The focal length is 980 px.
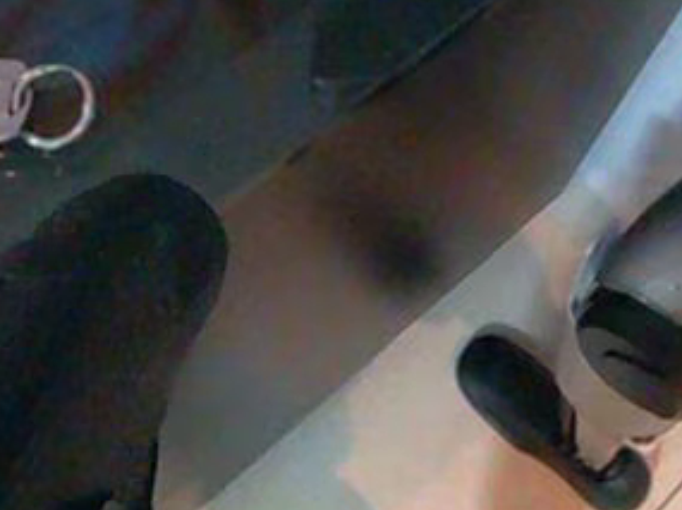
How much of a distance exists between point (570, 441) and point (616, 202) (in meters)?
0.20

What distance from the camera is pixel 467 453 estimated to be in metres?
0.76

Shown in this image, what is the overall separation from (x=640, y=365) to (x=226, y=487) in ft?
1.19

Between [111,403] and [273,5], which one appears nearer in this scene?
[111,403]

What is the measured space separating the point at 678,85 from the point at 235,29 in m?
0.45

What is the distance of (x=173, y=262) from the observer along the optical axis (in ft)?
0.30

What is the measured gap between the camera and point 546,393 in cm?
77.3

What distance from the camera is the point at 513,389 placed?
0.77 metres

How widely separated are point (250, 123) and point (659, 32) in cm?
38.5

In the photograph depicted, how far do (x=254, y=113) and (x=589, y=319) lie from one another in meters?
0.27

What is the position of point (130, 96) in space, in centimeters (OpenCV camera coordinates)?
(-5.9, -4.5, 27.9)

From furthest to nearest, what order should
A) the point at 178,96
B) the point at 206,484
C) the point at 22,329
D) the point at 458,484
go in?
the point at 458,484
the point at 206,484
the point at 178,96
the point at 22,329

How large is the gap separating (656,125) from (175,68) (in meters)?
0.51

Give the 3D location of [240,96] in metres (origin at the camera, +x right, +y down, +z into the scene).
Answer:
(-0.029, -0.046, 0.281)

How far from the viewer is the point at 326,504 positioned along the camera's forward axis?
744 mm

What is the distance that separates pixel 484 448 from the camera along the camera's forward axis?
763 millimetres

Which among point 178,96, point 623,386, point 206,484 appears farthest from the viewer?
point 206,484

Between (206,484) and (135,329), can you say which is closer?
(135,329)

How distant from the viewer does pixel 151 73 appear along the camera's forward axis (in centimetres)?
28.1

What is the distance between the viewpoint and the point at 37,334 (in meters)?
0.07

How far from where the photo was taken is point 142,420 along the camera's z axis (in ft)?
0.29

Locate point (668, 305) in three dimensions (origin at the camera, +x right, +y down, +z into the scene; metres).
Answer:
(0.154, 0.024, 0.450)

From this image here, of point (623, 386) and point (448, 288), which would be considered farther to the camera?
point (448, 288)
